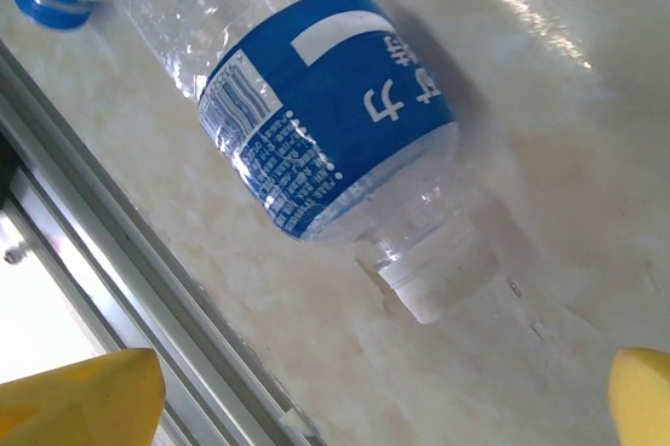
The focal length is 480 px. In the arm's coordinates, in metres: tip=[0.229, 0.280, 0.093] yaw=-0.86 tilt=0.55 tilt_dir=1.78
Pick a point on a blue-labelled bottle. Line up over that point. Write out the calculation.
Blue-labelled bottle: at (330, 118)
Going straight down, the gripper lands at: (455, 298)
Gap right in the picture ≈ -0.027 m
Gap up in the picture ≈ 0.048 m
Picture right, in the arm's axes = (cos(yaw), sin(yaw)) = (cos(-0.86), sin(-0.86)) = (0.652, -0.758)
Picture up, in the arm's axes = (-sin(yaw), cos(yaw)) = (0.758, 0.652)
Move = gap right · picture right + gap up · picture up = -0.027 · (0.652, -0.758) + 0.048 · (0.758, 0.652) = (0.019, 0.052) m
Goal = tip + move = (0.229, 0.280) + (0.019, 0.052) = (0.248, 0.332) m
Length of the move = √(0.019² + 0.052²) = 0.055 m
Already lined up (within 0.02 m)? 0.055 ≥ 0.02, so no
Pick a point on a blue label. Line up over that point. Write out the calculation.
Blue label: at (322, 93)
Going straight down, the gripper lands at: (455, 298)
Gap right in the picture ≈ -0.029 m
Gap up in the picture ≈ 0.054 m
Picture right, in the arm's axes = (cos(yaw), sin(yaw)) = (cos(-0.86), sin(-0.86)) = (0.652, -0.758)
Picture up, in the arm's axes = (-sin(yaw), cos(yaw)) = (0.758, 0.652)
Move = gap right · picture right + gap up · picture up = -0.029 · (0.652, -0.758) + 0.054 · (0.758, 0.652) = (0.022, 0.057) m
Goal = tip + move = (0.229, 0.280) + (0.022, 0.057) = (0.251, 0.337) m
Length of the move = √(0.022² + 0.057²) = 0.061 m
Already lined up (within 0.02 m)? 0.061 ≥ 0.02, so no
